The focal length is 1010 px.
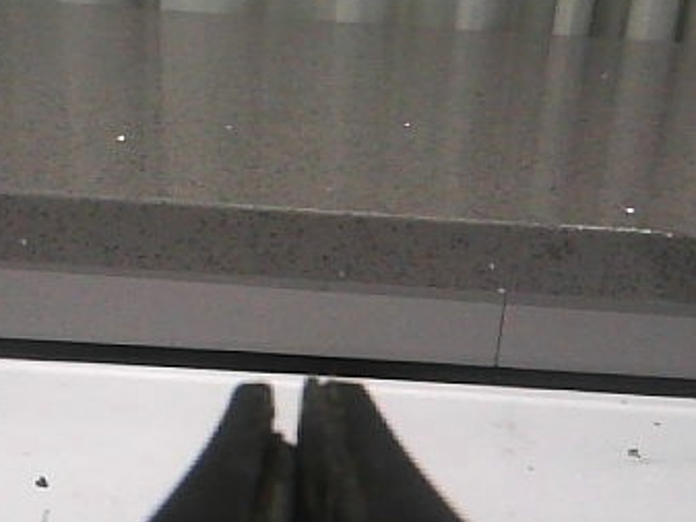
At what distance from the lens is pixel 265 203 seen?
0.530 m

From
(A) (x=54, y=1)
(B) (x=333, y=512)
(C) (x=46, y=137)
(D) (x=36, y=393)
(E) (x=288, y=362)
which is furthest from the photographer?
(A) (x=54, y=1)

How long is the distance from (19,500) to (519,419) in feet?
0.816

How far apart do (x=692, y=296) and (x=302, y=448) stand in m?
0.464

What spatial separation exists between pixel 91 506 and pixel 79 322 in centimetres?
14.3

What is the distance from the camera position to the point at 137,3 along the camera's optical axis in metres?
1.144

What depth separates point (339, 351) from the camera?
561mm

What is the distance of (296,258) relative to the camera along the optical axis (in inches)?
20.95

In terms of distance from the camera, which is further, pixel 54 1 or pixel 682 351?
pixel 54 1

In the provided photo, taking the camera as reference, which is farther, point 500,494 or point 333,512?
point 500,494

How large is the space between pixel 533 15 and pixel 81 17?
496mm

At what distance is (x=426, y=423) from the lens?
0.518m

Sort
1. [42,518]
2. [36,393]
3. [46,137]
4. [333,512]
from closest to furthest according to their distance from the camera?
[333,512], [42,518], [36,393], [46,137]

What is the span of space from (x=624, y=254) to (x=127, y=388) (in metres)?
0.267

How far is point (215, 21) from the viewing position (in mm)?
1056

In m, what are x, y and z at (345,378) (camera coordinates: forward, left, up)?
(0.563, 0.001, -0.065)

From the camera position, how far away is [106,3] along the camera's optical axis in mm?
1124

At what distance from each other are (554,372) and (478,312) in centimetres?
5.9

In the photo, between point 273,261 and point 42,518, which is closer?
point 42,518

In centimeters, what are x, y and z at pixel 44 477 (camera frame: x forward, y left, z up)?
(44.9, 13.5, -9.6)

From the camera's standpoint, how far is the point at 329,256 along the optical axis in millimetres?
532

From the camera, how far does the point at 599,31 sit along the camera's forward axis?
1150 millimetres

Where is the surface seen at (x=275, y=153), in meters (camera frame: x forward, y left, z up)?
(0.617, 0.044, 0.066)
